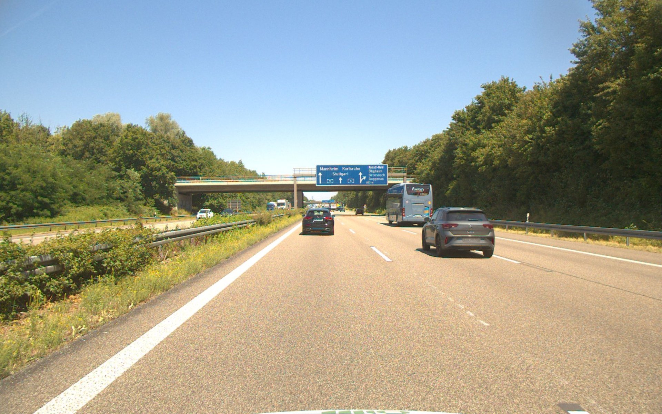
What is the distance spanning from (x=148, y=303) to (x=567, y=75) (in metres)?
39.9

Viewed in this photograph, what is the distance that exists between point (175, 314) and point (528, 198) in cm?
4364

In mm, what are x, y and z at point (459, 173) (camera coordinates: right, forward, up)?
(14975, 67803, 3561)

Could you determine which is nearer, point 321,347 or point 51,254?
point 321,347

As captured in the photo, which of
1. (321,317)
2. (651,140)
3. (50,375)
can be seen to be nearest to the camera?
(50,375)

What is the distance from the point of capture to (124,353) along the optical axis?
5.83m

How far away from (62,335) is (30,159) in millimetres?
75699

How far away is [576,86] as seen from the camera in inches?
1597

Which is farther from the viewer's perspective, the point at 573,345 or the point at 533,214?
the point at 533,214

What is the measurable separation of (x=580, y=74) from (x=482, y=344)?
3830 centimetres

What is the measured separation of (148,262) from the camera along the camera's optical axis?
12.8 metres

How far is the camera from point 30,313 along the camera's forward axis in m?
7.31

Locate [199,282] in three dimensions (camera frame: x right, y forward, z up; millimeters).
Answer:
(-2824, 11474, -1544)

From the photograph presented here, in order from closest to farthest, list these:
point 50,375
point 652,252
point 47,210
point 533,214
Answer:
point 50,375, point 652,252, point 533,214, point 47,210

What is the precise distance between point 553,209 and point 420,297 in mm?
35181

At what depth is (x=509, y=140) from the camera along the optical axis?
1906 inches

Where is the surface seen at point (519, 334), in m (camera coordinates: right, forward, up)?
(2.25, 6.81, -1.52)

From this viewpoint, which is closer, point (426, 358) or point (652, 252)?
point (426, 358)

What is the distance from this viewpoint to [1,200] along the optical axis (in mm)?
69884

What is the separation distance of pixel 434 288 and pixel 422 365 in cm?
547

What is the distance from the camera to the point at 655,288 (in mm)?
11027

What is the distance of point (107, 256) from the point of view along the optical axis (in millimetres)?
10607

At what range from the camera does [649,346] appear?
6325mm
